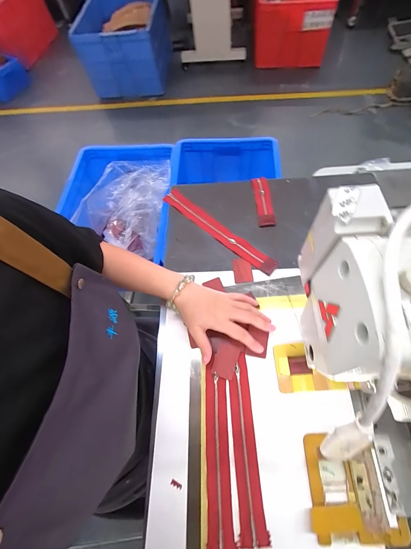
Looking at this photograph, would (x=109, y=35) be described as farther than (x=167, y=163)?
Yes

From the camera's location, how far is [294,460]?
0.33 metres

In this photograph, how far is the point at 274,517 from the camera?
0.31 metres

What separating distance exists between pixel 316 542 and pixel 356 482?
0.09m

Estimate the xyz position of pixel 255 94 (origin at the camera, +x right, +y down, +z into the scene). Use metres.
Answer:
(0.437, -1.538, 2.103)

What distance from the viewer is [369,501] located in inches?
11.76

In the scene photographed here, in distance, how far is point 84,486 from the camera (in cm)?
26.1

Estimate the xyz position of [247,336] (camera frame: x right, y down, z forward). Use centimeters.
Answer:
(6.4, 9.2, 36.9)

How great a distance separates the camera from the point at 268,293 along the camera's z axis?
43.9cm

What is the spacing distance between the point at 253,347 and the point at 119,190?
2.406ft

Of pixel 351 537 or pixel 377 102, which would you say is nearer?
pixel 351 537

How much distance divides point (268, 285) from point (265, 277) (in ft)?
0.06

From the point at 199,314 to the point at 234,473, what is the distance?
8.65 inches

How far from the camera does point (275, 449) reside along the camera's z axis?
0.34m

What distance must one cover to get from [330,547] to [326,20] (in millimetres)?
2740

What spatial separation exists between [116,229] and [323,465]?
72.5 centimetres

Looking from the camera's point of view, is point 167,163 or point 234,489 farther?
point 167,163

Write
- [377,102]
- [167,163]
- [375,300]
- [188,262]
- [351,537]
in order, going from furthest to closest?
[377,102] → [167,163] → [188,262] → [351,537] → [375,300]

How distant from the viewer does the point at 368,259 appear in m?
0.17

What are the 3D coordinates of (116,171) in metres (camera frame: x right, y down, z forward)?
(-0.274, -0.319, 0.791)

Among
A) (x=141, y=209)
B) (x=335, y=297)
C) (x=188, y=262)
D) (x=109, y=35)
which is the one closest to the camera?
(x=335, y=297)

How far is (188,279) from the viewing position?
0.40 m

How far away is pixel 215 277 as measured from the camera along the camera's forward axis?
46.5cm
